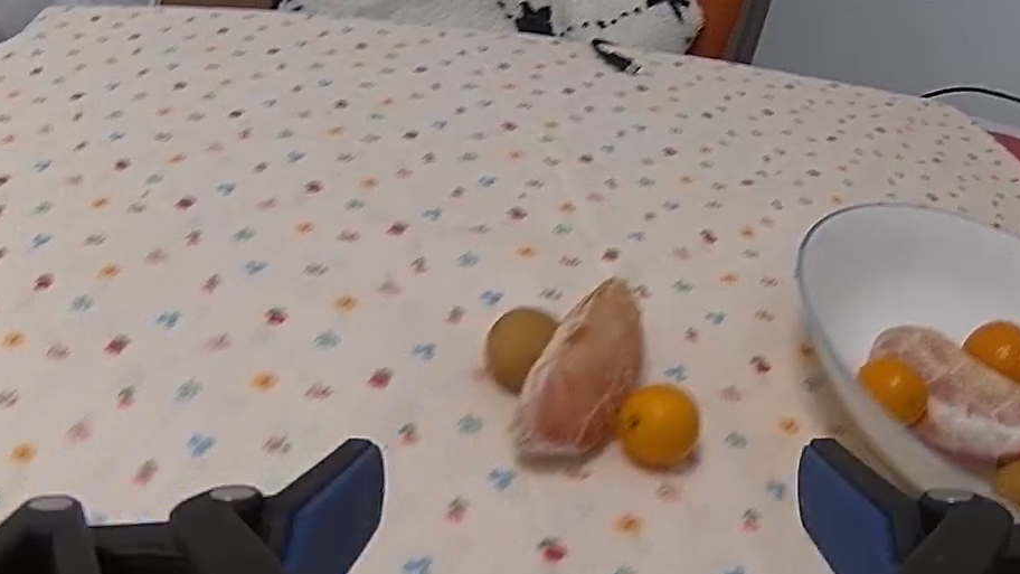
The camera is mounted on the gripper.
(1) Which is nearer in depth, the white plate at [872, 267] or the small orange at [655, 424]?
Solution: the small orange
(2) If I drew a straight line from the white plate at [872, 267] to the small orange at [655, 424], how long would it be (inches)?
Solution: around 5.9 in
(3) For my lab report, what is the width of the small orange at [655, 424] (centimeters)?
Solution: around 2.5 cm
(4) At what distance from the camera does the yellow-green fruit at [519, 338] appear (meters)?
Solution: around 0.257 m
